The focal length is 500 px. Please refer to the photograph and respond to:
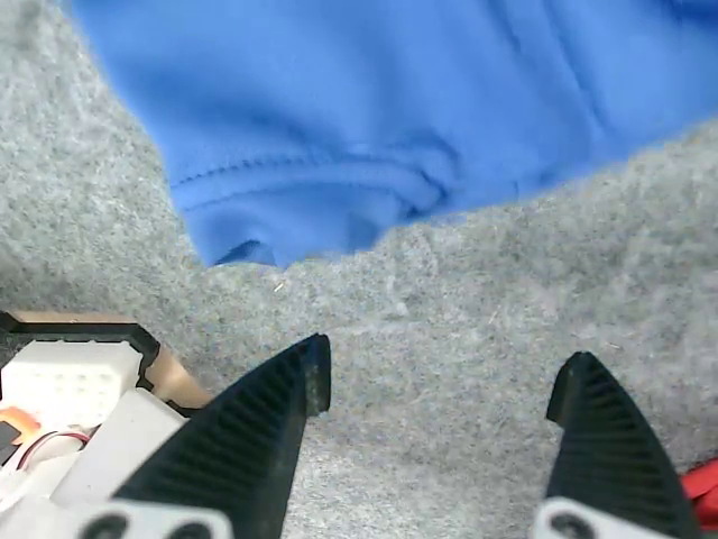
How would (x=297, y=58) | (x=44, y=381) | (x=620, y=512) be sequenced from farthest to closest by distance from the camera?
(x=44, y=381) > (x=297, y=58) > (x=620, y=512)

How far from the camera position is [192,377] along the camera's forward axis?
223 mm

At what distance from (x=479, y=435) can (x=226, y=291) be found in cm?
11.9

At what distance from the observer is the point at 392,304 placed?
0.599ft

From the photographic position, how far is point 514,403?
0.20 m

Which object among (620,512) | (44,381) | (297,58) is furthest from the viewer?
(44,381)

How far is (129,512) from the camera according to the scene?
0.07 metres

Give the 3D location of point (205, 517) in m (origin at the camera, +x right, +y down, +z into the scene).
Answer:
(-0.024, 0.036, 0.073)

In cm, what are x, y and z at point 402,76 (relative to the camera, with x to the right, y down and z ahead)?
(0.9, -5.2, 13.7)

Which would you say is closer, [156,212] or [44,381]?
[156,212]

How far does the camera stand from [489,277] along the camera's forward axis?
17.0cm

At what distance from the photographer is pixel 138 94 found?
0.15m

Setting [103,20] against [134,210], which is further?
[134,210]

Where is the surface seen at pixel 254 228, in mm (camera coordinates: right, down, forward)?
(-37, -13, 163)

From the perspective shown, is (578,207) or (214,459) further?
(578,207)

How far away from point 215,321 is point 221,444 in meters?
0.12

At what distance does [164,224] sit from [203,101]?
51 millimetres

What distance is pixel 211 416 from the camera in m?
0.10

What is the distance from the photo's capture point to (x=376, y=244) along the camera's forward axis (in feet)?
0.56

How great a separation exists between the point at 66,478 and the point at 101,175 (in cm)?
11.7

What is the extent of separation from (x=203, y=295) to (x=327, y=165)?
3.11 inches

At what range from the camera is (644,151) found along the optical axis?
0.14m

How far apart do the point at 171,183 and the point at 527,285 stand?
0.402 ft
